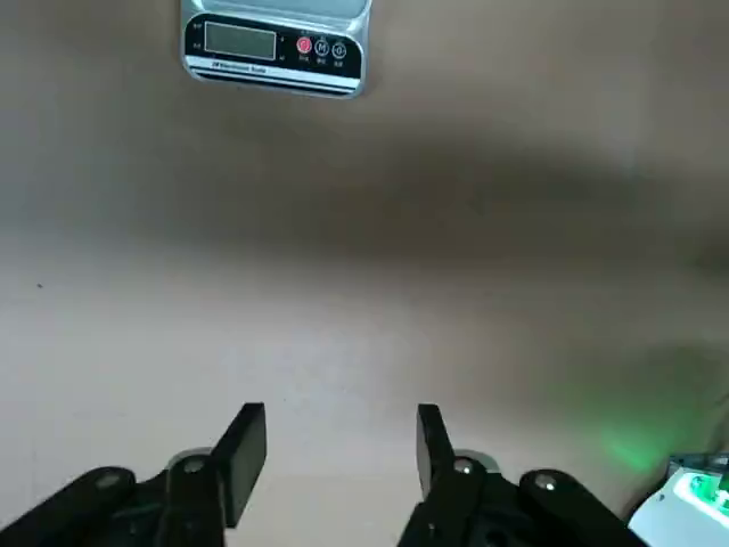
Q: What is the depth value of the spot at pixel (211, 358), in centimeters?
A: 40.4 centimeters
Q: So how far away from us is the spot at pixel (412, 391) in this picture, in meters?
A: 0.456 meters
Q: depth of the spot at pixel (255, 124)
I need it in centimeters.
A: 38.0 centimeters
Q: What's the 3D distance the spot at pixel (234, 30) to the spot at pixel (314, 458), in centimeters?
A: 39.3 centimeters
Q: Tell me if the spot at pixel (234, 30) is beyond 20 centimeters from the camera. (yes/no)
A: Yes
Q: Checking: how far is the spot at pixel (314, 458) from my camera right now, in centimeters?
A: 44.3 centimeters
